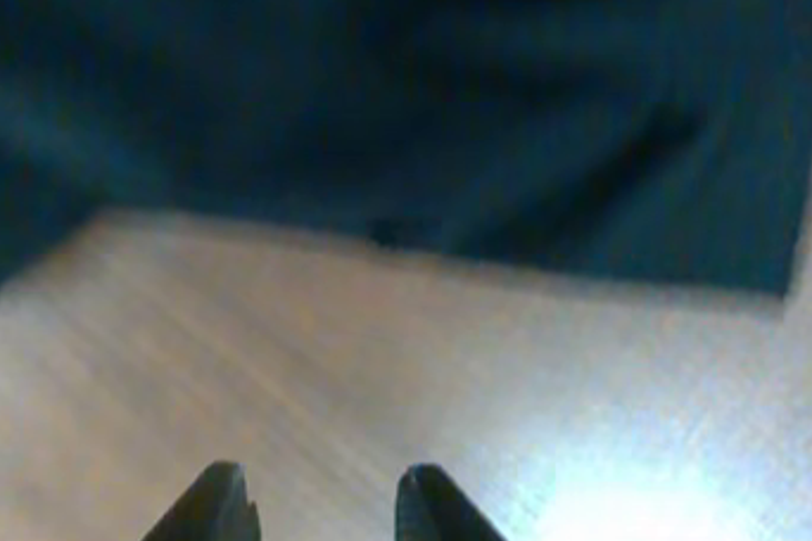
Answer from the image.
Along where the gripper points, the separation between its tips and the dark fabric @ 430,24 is 3.9 inches.
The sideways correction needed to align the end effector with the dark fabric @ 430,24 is 0.9 inches to the right.
